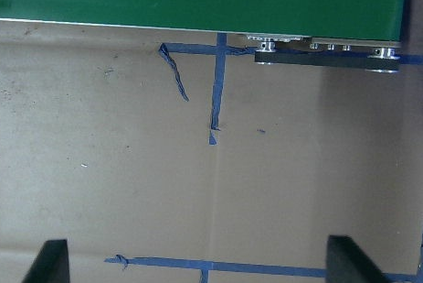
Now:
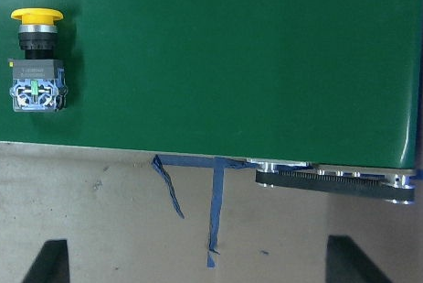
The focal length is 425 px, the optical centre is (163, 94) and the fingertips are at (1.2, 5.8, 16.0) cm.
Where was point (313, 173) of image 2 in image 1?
[307, 50]
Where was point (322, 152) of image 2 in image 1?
[315, 24]
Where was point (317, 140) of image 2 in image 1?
[310, 13]
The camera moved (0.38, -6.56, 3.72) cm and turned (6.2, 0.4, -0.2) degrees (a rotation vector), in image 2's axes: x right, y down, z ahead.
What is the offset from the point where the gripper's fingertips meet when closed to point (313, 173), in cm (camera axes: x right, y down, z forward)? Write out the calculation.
Match in image 1: (307, 50)
Lens distortion: small
Corrected for the turn = (307, 50) rotated by (-6.2, -0.4, 0.2) degrees = (303, 97)
Parallax in y = 97 - 173 = -76 px
Pixels from centre = 97 - 94 = 3 px
Depth = (focal length × move down - pixels from centre × move ahead) / parallax = (425 × (-6.56) - 3 × 3.72) / (-76) = (-2788 - 11.16) / (-76) = -2799.16 / (-76) = 36.8 cm
Right of the camera = (x - centre x) × depth / focal length = (313 - 163) × 36.8 / 425 = 13.0 cm
Down from the camera = (y - centre y) × depth / focal length = (173 - 94) × 36.8 / 425 = 6.8 cm
From the fingertips = (right, down, depth) - fingertips = (13.0, 6.8, 36.8) - (1.2, 5.8, 16.0) = (11.8, 1.0, 20.8) cm
Would the fingertips close on that exact spot? no
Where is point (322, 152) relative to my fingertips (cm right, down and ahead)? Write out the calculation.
Match in image 1: (315, 24)
Lens distortion: small
Corrected for the turn = (315, 24) rotated by (-6.2, -0.4, 0.2) degrees = (310, 71)
Parallax in y = 71 - 152 = -81 px
Pixels from centre = 71 - 94 = -23 px
Depth = (focal length × move down - pixels from centre × move ahead) / parallax = (425 × (-6.56) - (-23) × 3.72) / (-81) = (-2788 - (-85.56)) / (-81) = -2702.44 / (-81) = 33.4 cm
Right of the camera = (x - centre x) × depth / focal length = (322 - 163) × 33.4 / 425 = 12.5 cm
Down from the camera = (y - centre y) × depth / focal length = (152 - 94) × 33.4 / 425 = 4.6 cm
From the fingertips = (right, down, depth) - fingertips = (12.5, 4.6, 33.4) - (1.2, 5.8, 16.0) = (11.3, -1.2, 17.4) cm
Would the fingertips close on that exact spot? no
